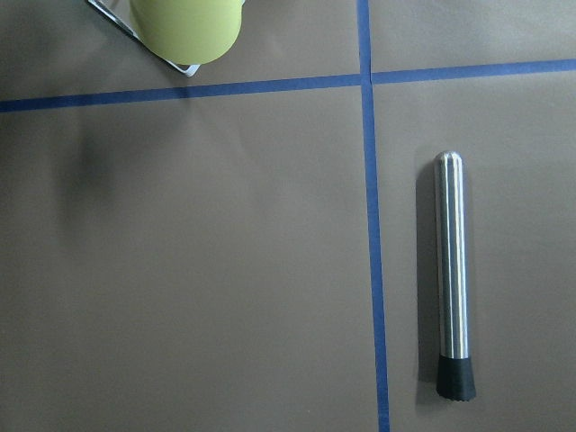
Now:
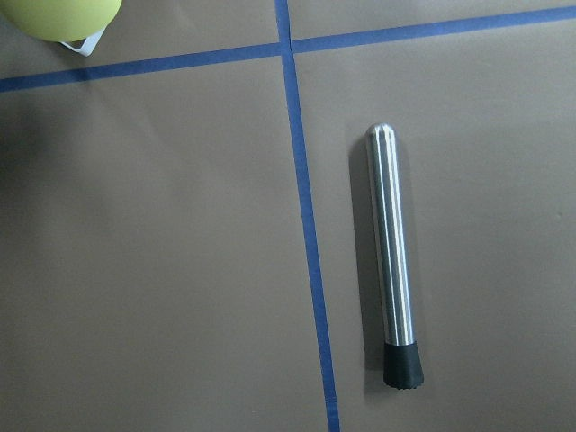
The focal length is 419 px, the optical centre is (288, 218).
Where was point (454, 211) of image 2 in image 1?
[513, 237]
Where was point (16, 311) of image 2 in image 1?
[104, 298]
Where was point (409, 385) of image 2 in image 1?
[462, 397]
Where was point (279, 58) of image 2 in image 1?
[359, 87]
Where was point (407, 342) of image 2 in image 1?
[462, 356]
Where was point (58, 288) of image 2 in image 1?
[143, 280]
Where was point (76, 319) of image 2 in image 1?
[156, 310]
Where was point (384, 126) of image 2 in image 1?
[453, 154]
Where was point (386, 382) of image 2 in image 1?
[439, 393]
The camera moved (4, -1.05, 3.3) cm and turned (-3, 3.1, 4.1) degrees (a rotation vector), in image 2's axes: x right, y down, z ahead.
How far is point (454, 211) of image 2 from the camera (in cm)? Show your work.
In image 1: (513, 237)
Lens distortion: small
With the camera's turn undone = (513, 237) rotated by (3, -3.1, -4.1) degrees = (485, 200)
Disparity in x = 485 − 454 = 31 px
Pixels from centre = 485 − 288 = 197 px
Depth = (focal length × move right − pixels from centre × move ahead) ÷ disparity = (419 × 4 − 197 × 3.3) ÷ 31 = (1676 − 650.1) ÷ 31 = 1025.9 ÷ 31 = 33.1 cm
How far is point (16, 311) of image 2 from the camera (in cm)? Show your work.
In image 1: (104, 298)
Lens distortion: small
With the camera's turn undone = (104, 298) rotated by (3, -3.1, -4.1) degrees = (84, 291)
Disparity in x = 84 − 16 = 68 px
Pixels from centre = 84 − 288 = -204 px
Depth = (focal length × move right − pixels from centre × move ahead) ÷ disparity = (419 × 4 − (-204) × 3.3) ÷ 68 = (1676 − (-673.2)) ÷ 68 = 2349.2 ÷ 68 = 34.5 cm
